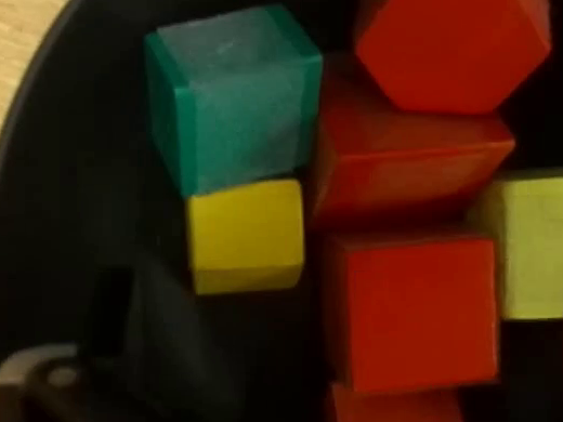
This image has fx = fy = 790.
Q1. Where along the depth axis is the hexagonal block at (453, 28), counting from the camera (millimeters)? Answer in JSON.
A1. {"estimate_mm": 166}

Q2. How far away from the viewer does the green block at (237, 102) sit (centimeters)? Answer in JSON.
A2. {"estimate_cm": 17.1}

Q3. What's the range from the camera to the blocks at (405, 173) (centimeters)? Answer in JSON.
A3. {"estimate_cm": 18.1}

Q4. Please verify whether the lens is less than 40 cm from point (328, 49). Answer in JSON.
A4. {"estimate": true}

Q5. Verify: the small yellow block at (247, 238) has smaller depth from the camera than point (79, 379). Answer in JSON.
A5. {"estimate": false}

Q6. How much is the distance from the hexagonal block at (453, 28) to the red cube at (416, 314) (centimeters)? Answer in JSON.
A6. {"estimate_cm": 6.3}

